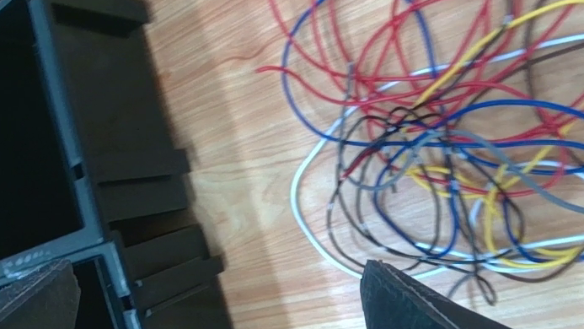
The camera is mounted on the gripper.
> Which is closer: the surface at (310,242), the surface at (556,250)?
the surface at (556,250)
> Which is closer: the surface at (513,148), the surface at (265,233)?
the surface at (513,148)
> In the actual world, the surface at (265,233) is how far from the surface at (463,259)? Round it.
10 centimeters
